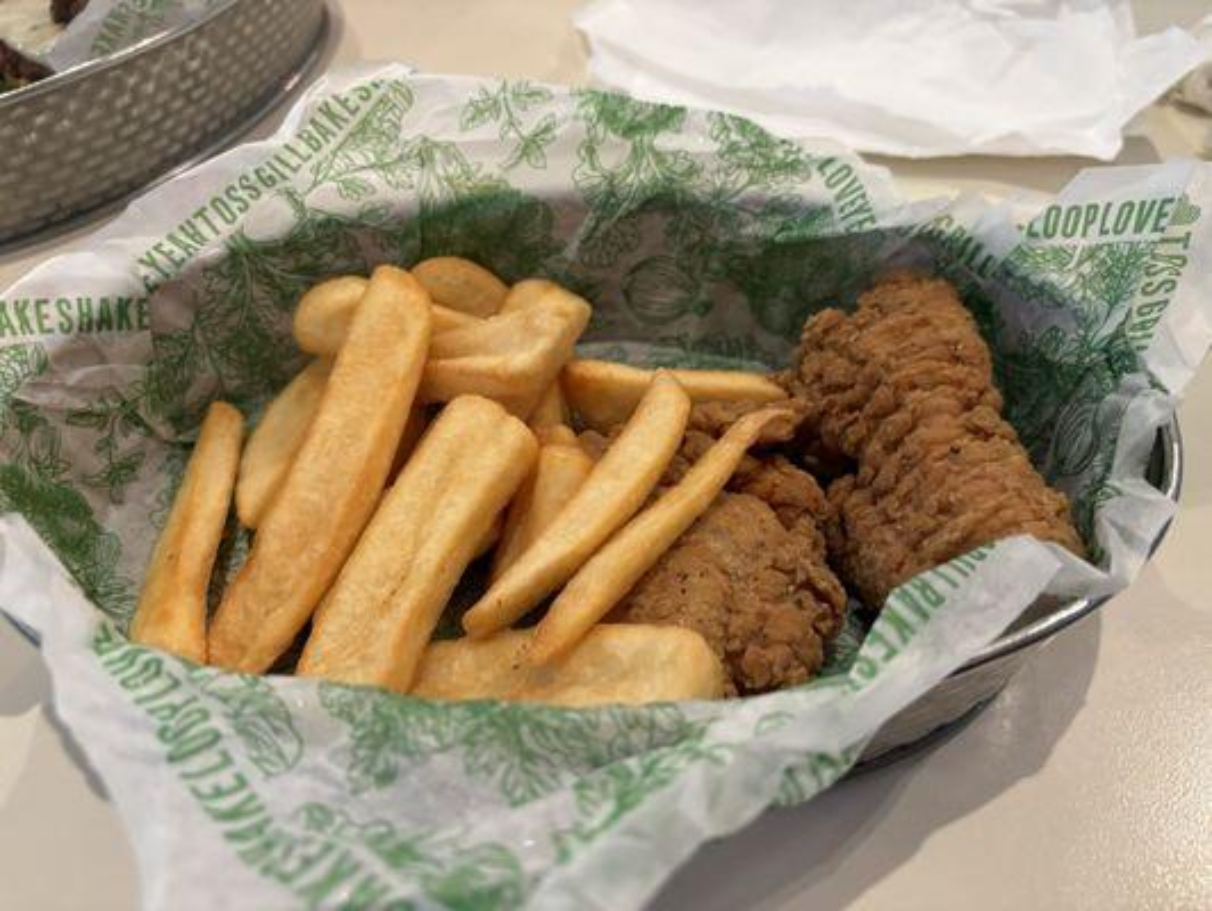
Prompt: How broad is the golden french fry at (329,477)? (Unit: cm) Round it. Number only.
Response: 2

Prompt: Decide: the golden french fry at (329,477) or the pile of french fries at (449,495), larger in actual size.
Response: pile of french fries

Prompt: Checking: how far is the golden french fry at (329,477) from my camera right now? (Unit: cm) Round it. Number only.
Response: 35

